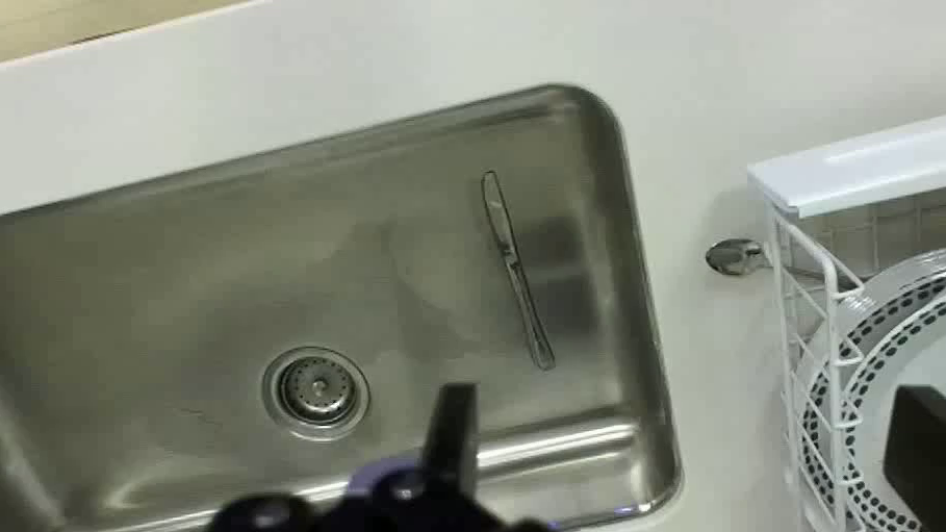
How wide do my fingers need to spread to hold the drain seen at (315, 388), in centimetres? A rough figure will do. Number only. 11
